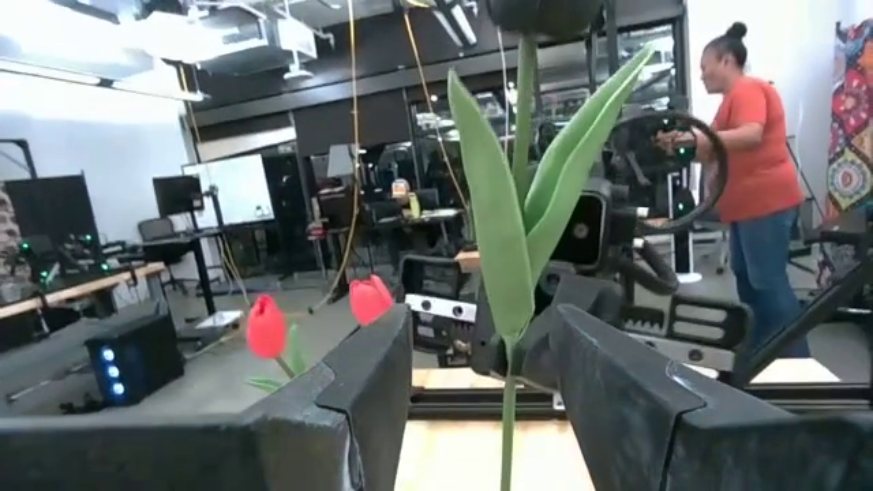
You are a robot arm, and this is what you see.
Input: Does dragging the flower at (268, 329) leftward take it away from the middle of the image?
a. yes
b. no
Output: a.
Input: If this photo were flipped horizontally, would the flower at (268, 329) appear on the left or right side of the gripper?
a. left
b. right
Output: b.
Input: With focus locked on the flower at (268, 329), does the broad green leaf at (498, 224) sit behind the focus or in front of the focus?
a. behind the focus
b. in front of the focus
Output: b.
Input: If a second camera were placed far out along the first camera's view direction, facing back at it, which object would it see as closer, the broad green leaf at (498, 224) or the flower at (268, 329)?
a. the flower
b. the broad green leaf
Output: a.
